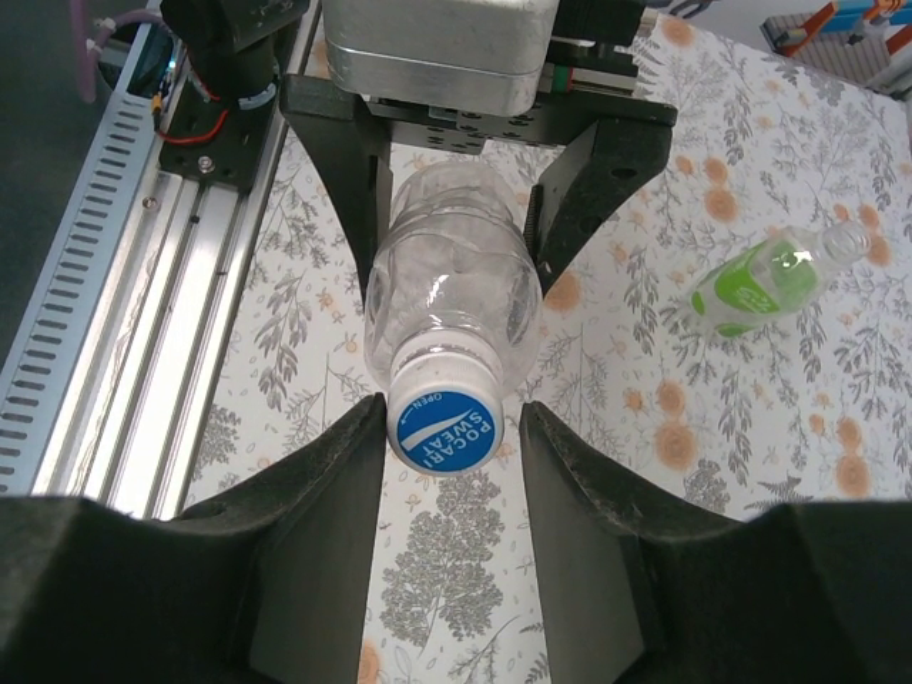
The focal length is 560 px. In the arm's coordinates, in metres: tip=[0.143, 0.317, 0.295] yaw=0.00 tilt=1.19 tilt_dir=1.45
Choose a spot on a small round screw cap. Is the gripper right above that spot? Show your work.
Small round screw cap: at (442, 425)
Going straight down, the gripper lands at: (452, 411)
Error right in the picture ≈ -0.006 m
Error up in the picture ≈ -0.005 m
Picture right, in the arm's axes = (cos(yaw), sin(yaw)) = (cos(0.00), sin(0.00)) = (1.000, 0.000)
Picture up, in the arm's axes = (-sin(yaw), cos(yaw)) = (0.000, 1.000)
Move = error right * picture right + error up * picture up = -0.006 * (1.000, 0.000) + (-0.005) * (0.000, 1.000) = (-0.006, -0.005) m
Target = tip + move = (0.143, 0.317) + (-0.006, -0.005) = (0.137, 0.312) m
Length of the move = sqrt((-0.006)^2 + (-0.005)^2) = 0.008 m
Lined up (within 0.02 m)? 0.008 < 0.02, so yes
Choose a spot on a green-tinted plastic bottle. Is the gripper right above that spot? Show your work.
Green-tinted plastic bottle: at (748, 281)
Going straight down, the gripper lands at: (452, 411)
Error right in the picture ≈ 0.293 m
Error up in the picture ≈ 0.150 m
Picture right, in the arm's axes = (cos(yaw), sin(yaw)) = (cos(0.00), sin(0.00)) = (1.000, 0.000)
Picture up, in the arm's axes = (-sin(yaw), cos(yaw)) = (0.000, 1.000)
Move = error right * picture right + error up * picture up = 0.293 * (1.000, 0.000) + 0.150 * (0.000, 1.000) = (0.293, 0.150) m
Target = tip + move = (0.143, 0.317) + (0.293, 0.150) = (0.436, 0.467) m
Length of the move = sqrt(0.293^2 + 0.150^2) = 0.329 m
Lined up (within 0.02 m)? 0.329 >= 0.02, so no
